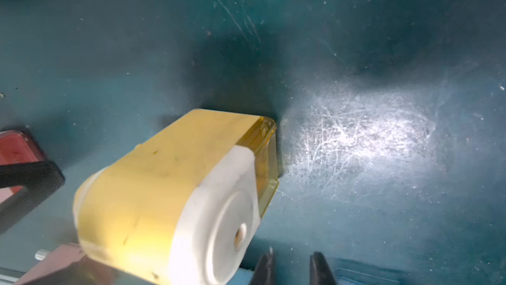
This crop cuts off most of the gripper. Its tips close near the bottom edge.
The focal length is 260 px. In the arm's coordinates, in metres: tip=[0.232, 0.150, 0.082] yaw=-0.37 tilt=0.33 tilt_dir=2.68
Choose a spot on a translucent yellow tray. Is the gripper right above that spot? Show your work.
Translucent yellow tray: at (267, 159)
Where the gripper would land: (323, 160)
Error right in the image: about -0.027 m
Error up in the image: about 0.009 m
Image right, in the arm's axes = (cos(yaw), sin(yaw)) = (cos(-0.37), sin(-0.37)) = (0.932, -0.362)
Image up, in the arm's axes = (-sin(yaw), cos(yaw)) = (0.362, 0.932)
Move = error right * image right + error up * image up = -0.027 * (0.932, -0.362) + 0.009 * (0.362, 0.932) = (-0.022, 0.018) m
Target = tip + move = (0.232, 0.150) + (-0.022, 0.018) = (0.210, 0.168) m
Distance to move = sqrt((-0.022)^2 + 0.018^2) = 0.028 m
Lined up (within 0.02 m)? 0.028 >= 0.02, so no
